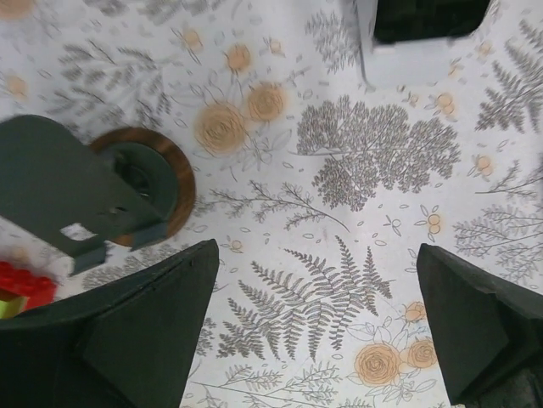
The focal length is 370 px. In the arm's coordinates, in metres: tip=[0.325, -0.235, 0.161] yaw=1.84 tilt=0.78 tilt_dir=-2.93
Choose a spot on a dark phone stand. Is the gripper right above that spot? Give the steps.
Dark phone stand: at (36, 175)
Going straight down, the gripper lands at: (307, 213)
Gap right in the picture ≈ -0.142 m
Gap up in the picture ≈ 0.031 m
Picture right, in the arm's axes = (cos(yaw), sin(yaw)) = (cos(1.84), sin(1.84)) = (-0.266, 0.964)
Picture up, in the arm's axes = (-sin(yaw), cos(yaw)) = (-0.964, -0.266)
Move = gap right * picture right + gap up * picture up = -0.142 * (-0.266, 0.964) + 0.031 * (-0.964, -0.266) = (0.008, -0.145) m
New position = tip + move = (0.325, -0.235) + (0.008, -0.145) = (0.333, -0.380) m
Distance to move = sqrt(0.008^2 + (-0.145)^2) = 0.145 m
Lined up (within 0.02 m)? 0.145 >= 0.02, so no
